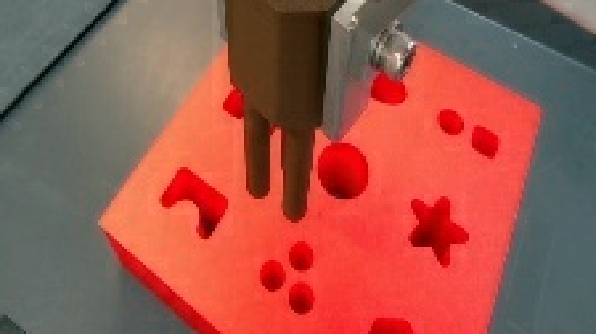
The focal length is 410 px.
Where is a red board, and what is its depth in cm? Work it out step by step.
Location: (366, 319)
Edges: (116, 195), (496, 292)
Apparent size = sqrt((496 - 116)^2 + (292 - 195)^2) = 392 px
Physical size: about 24.1 cm
Depth = focal length * physical size / apparent size = 410 * 24.1 / 392 = 25.2 cm
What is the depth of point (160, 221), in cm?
26.6
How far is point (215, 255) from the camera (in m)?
0.255
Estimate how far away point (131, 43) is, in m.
0.403
